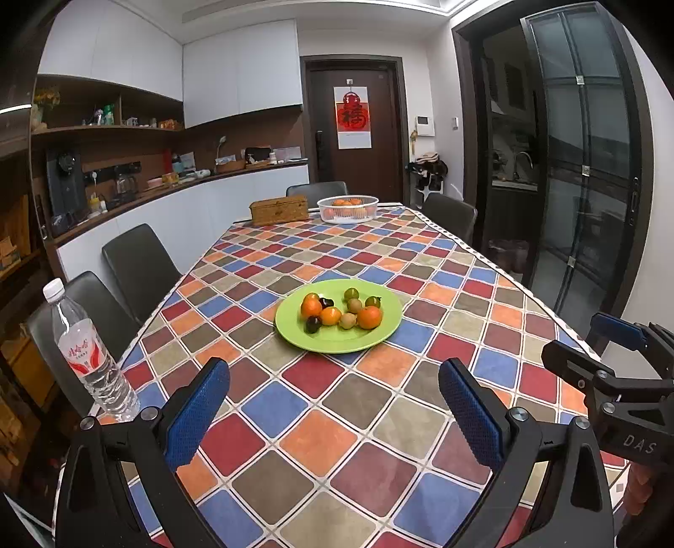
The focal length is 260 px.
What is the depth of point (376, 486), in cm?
19.8
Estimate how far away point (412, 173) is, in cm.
225.4
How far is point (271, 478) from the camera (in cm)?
21.0
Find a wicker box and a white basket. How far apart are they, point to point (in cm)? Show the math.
Wicker box: pixel (291, 208), depth ~ 107.3 cm
White basket: pixel (340, 213), depth ~ 97.9 cm
Offset across the image ~ 21.7 cm
Depth offset = 107.3 - 97.9 = 9.4 cm
Total distance = sqrt(offset across the image**2 + depth offset**2) = sqrt(21.7**2 + 9.4**2) = 23.6 cm
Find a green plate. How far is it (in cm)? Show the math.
Location: (333, 339)
Opposite edges: (275, 323), (402, 309)
Span in the image = sqrt((402 - 275)**2 + (323 - 309)**2) = 128 px
Actual span ~ 21.6 cm
Depth = focal length * actual span / span in the image = 260 * 21.6 / 128 = 43.9 cm
